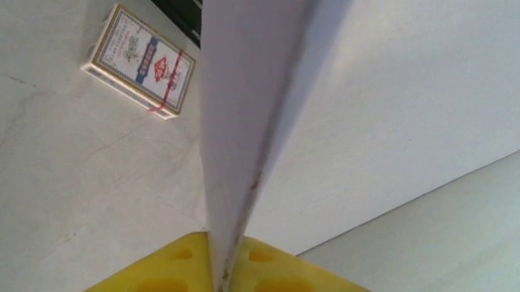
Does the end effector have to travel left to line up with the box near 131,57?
Yes.
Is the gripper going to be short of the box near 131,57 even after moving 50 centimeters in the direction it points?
No.
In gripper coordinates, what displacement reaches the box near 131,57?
Left by 7.0 centimeters; down by 2.9 centimeters; forward by 23.5 centimeters.
